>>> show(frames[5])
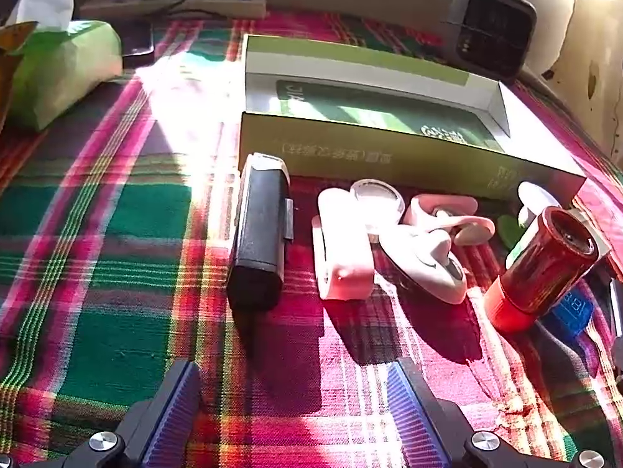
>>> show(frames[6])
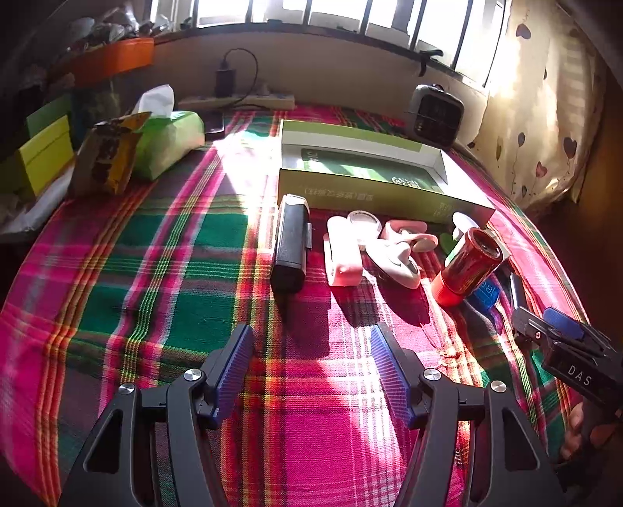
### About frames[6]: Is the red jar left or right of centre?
right

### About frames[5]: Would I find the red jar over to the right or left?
right

